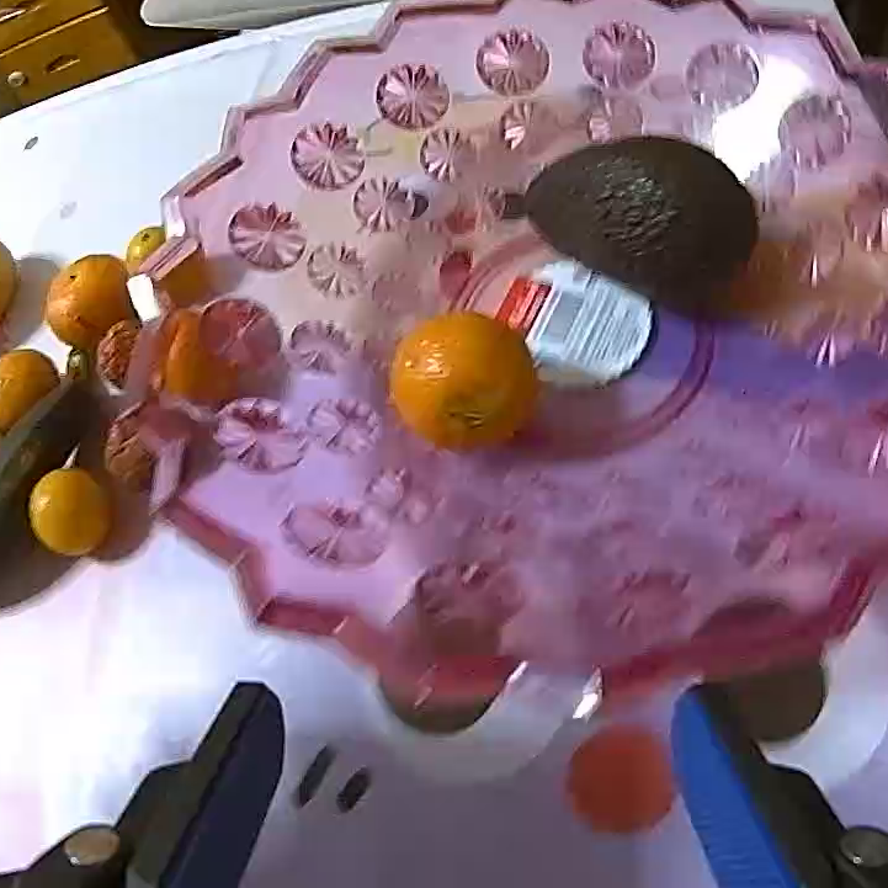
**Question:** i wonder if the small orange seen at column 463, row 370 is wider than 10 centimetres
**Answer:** No.

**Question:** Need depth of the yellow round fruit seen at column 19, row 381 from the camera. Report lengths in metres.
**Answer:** 0.277 metres.

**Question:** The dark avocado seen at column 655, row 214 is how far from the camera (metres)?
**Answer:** 0.221 metres.

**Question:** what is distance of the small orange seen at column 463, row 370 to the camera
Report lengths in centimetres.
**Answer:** 21.3 centimetres.

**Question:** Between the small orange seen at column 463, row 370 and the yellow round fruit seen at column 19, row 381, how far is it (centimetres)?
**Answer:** 20.2 centimetres.

